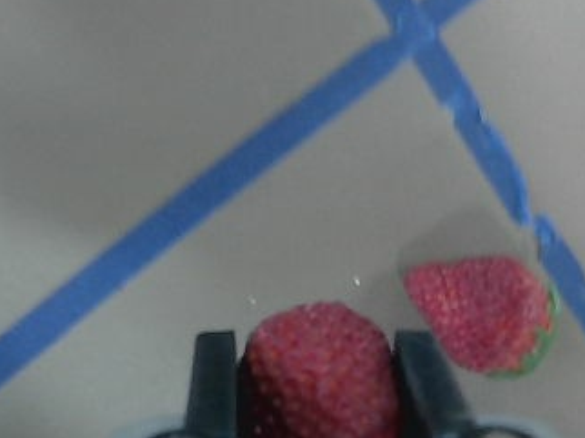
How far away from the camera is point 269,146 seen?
0.700 ft

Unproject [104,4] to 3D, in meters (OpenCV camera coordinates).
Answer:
(-0.044, -0.051, 0.197)

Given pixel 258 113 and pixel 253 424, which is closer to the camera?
pixel 253 424

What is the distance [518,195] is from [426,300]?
4.3cm

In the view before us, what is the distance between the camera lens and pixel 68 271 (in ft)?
0.671

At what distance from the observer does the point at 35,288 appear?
7.98 inches

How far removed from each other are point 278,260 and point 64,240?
0.054 metres

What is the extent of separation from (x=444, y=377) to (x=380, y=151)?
0.314 feet

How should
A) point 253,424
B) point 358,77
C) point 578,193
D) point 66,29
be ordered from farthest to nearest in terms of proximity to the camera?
point 578,193
point 358,77
point 66,29
point 253,424

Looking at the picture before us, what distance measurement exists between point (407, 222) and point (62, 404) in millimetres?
100

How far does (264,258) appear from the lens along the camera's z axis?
21.8 cm

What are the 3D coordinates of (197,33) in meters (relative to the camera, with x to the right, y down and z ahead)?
(-0.023, -0.045, 0.204)

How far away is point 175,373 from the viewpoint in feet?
0.709

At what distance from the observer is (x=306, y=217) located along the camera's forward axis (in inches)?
8.64

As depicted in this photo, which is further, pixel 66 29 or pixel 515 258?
pixel 515 258

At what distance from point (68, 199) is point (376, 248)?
3.18 inches

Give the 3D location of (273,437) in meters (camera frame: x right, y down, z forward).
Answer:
(-0.003, 0.037, 0.148)

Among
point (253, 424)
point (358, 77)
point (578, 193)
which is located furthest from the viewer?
point (578, 193)

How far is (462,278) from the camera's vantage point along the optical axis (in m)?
0.216

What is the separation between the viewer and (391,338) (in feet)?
0.759

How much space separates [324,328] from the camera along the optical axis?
0.156 meters

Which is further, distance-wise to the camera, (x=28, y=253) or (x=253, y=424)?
(x=28, y=253)

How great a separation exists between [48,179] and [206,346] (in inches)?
2.89
